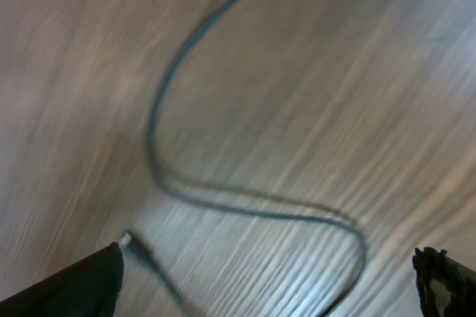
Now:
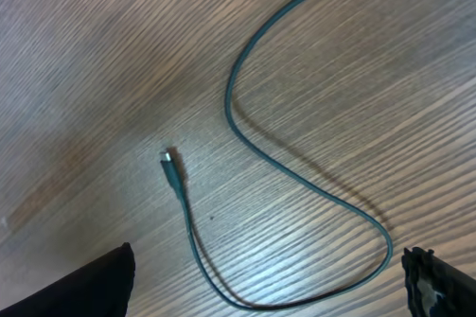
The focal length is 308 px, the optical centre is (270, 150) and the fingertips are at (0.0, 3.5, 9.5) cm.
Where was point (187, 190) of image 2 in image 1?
[159, 262]
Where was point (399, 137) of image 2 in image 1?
[319, 139]
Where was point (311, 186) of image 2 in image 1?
[266, 214]
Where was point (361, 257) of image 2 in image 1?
[343, 260]
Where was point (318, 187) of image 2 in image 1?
[272, 212]
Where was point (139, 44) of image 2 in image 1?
[64, 146]
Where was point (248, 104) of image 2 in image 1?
[178, 164]
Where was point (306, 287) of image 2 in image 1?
[308, 308]
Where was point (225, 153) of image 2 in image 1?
[177, 215]
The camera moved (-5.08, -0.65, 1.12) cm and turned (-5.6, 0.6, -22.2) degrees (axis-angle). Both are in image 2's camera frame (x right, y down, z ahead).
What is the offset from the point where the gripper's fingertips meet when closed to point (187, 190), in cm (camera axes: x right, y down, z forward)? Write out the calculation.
In image 1: (159, 262)
Lens distortion: small
Corrected for the turn = (159, 262) rotated by (5.6, -0.6, 22.2) degrees = (130, 181)
Shift in x = 130 - 187 = -57 px
Pixels from centre = 130 - 270 = -140 px
Depth = (focal length · move right - pixels from centre · move ahead) / shift = (308 · (-5.08) - (-140) · 1.12) / (-57) = (-1564.64 - (-156.8)) / (-57) = -1407.84 / (-57) = 24.7 cm
Right of the camera = (x - centre x) · depth / focal length = (187 - 270) · 24.7 / 308 = -6.7 cm
Down from the camera = (y - centre y) · depth / focal length = (190 - 150) · 24.7 / 308 = 3.2 cm
Offset = (right, down, depth) - fingertips = (-6.7, 3.2, 24.7) - (0.0, 3.5, 9.5) = (-6.7, -0.3, 15.2) cm
Between the fingers? no
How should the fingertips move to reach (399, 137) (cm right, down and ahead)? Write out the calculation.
In image 1: (319, 139)
Lens distortion: small
Corrected for the turn = (319, 139) rotated by (5.6, -0.6, 22.2) degrees = (322, 128)
Shift in x = 322 - 399 = -77 px
Pixels from centre = 322 - 270 = 52 px
Depth = (focal length · move right - pixels from centre · move ahead) / shift = (308 · (-5.08) - 52 · 1.12) / (-77) = (-1564.64 - 58.24) / (-77) = -1622.88 / (-77) = 21.1 cm
Right of the camera = (x - centre x) · depth / focal length = (399 - 270) · 21.1 / 308 = 8.8 cm
Down from the camera = (y - centre y) · depth / focal length = (137 - 150) · 21.1 / 308 = -0.9 cm
Offset = (right, down, depth) - fingertips = (8.8, -0.9, 21.1) - (0.0, 3.5, 9.5) = (8.8, -4.4, 11.6) cm
Between the fingers? no
